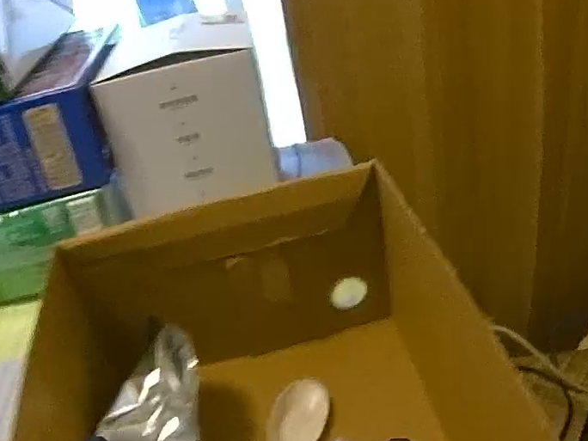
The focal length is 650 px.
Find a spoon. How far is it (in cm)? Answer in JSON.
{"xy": [297, 417], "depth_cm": 40.3}
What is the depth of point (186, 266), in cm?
41.3
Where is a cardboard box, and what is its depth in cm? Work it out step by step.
Pixel: (178, 91)
Edges: (105, 130), (262, 93)
Span in pixels = √((262 − 105)² + (130 − 93)²) = 161 px
Physical span ≈ 12.9 cm
Depth = focal length × physical span ÷ span in pixels = 650 × 12.9 ÷ 161 = 52.1 cm
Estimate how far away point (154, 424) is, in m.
0.363
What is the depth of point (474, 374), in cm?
28.8
